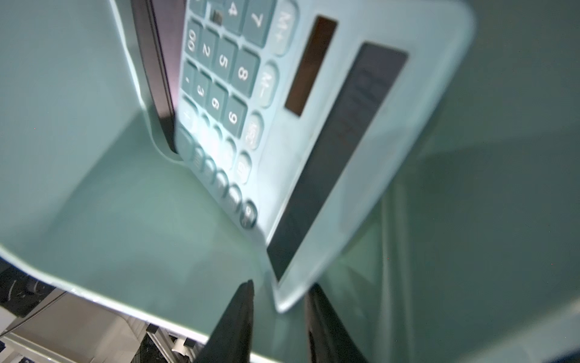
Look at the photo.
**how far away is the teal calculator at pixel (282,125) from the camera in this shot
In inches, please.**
3.4 in

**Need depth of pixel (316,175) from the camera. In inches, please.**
3.0 in

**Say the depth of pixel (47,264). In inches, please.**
4.0 in

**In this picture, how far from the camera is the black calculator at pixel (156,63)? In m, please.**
0.143 m

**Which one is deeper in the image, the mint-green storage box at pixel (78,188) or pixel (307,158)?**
the mint-green storage box at pixel (78,188)

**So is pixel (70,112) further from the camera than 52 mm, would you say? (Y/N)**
Y

